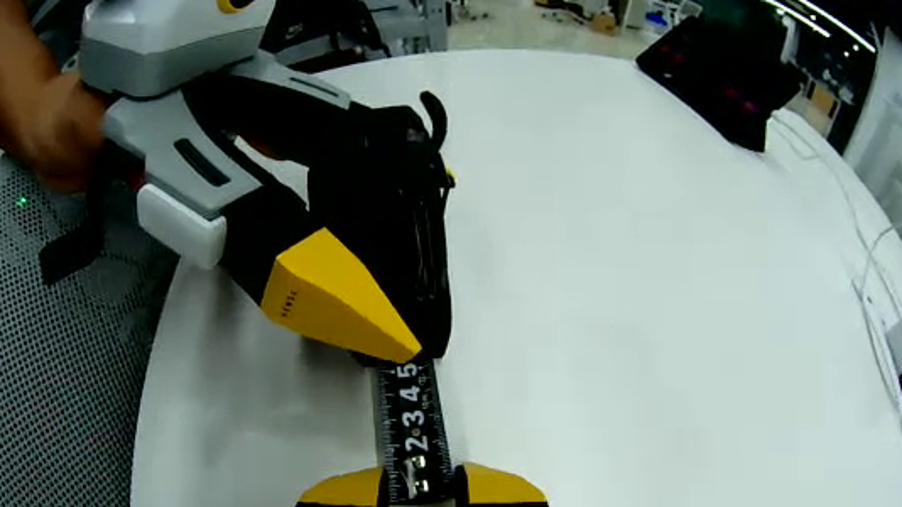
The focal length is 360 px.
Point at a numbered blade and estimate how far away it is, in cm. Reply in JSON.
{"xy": [416, 460], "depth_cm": 10.8}
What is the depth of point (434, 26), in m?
0.787
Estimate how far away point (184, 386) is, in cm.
15.2
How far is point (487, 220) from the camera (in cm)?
19.7
